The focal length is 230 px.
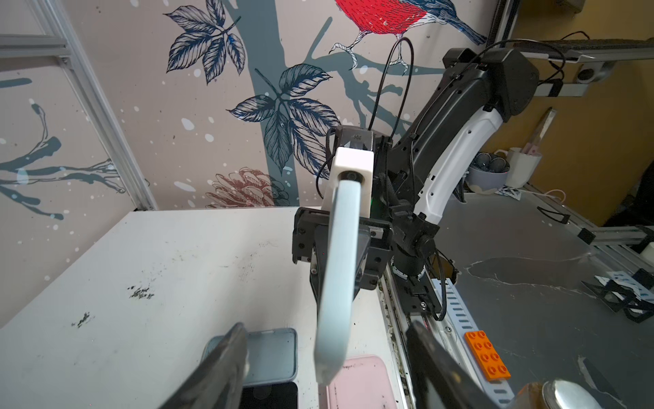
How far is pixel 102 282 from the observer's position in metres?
0.499

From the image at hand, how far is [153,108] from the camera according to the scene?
61.7cm

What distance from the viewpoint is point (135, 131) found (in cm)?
65.0

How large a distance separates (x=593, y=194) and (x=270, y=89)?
4.062ft

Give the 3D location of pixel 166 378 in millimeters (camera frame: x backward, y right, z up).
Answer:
(-352, -244, -257)

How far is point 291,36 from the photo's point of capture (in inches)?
20.86

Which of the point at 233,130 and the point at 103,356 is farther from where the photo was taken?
the point at 233,130

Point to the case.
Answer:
(340, 276)

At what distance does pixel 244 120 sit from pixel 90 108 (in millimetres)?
390

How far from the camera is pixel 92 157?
61.3 cm

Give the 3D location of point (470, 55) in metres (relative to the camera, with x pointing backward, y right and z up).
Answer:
(-0.337, 0.213, 0.198)

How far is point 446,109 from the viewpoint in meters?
0.320

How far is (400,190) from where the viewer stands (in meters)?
0.331

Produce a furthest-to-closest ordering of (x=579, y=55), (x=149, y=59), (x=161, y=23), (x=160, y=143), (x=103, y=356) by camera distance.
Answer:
(x=160, y=143) > (x=149, y=59) > (x=161, y=23) > (x=579, y=55) > (x=103, y=356)

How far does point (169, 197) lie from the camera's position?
0.767 m

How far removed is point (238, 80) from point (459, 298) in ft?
2.222

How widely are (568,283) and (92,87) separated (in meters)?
1.173

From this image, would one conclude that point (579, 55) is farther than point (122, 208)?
No
